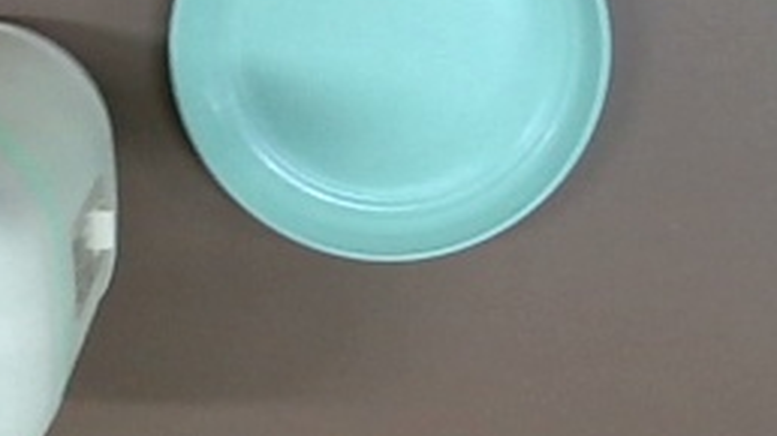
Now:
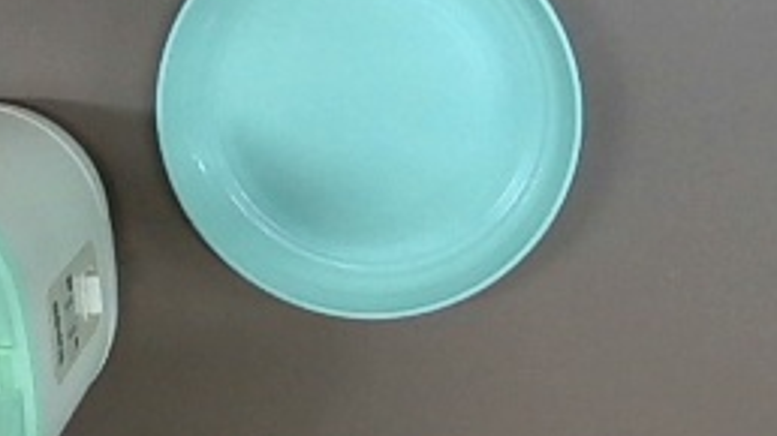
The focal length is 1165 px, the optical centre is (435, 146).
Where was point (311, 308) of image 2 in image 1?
[317, 247]
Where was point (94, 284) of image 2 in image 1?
[105, 218]
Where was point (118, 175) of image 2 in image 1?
[123, 102]
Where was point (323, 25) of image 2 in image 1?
out of view
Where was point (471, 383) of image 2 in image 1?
[469, 326]
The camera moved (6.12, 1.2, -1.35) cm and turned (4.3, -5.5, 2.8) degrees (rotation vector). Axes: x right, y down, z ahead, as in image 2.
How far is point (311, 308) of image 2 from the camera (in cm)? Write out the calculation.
Match in image 1: (317, 247)
Lens distortion: small
With the camera's turn undone = (317, 247) rotated by (-4.3, 5.5, -2.8) degrees = (436, 338)
Shift in x = 436 - 311 = 125 px
Pixels from centre = 436 - 435 = 1 px
Depth = (focal length · move right - pixels from centre · move ahead) / shift = (1165 · 6.12 - 1 · (-1.35)) / 125 = (7129.8 - (-1.35)) / 125 = 7131.15 / 125 = 57.0 cm
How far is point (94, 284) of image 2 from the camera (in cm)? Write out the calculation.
Match in image 1: (105, 218)
Lens distortion: small
With the camera's turn undone = (105, 218) rotated by (-4.3, 5.5, -2.8) degrees = (227, 317)
Shift in x = 227 - 94 = 133 px
Pixels from centre = 227 - 435 = -208 px
Depth = (focal length · move right - pixels from centre · move ahead) / shift = (1165 · 6.12 - (-208) · (-1.35)) / 133 = (7129.8 - 280.8) / 133 = 6849 / 133 = 51.5 cm
